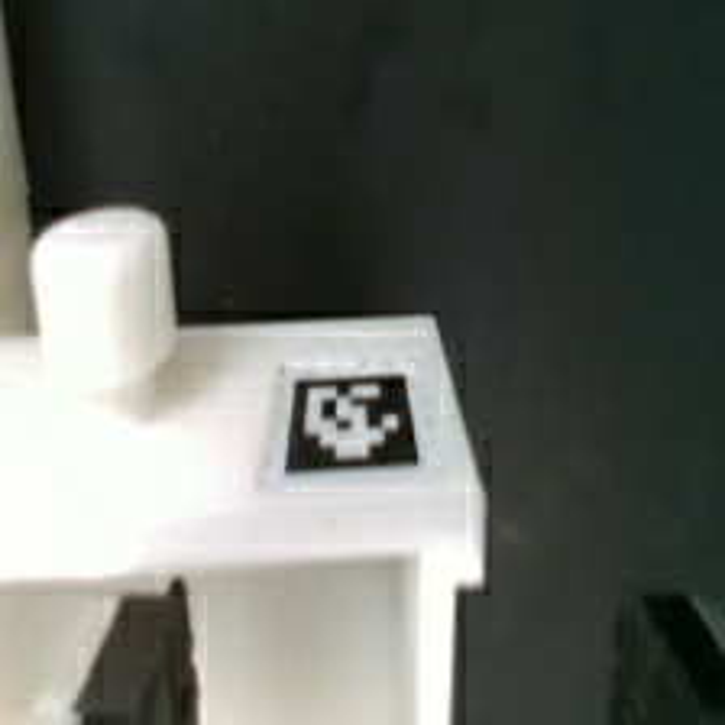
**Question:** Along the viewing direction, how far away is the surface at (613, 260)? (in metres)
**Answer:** It's about 0.158 metres away.

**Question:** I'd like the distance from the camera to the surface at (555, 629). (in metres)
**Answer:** Close to 0.189 metres.

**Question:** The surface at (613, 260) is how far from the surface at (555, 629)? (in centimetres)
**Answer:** About 8.0 centimetres.

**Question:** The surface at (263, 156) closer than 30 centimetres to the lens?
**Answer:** Yep.

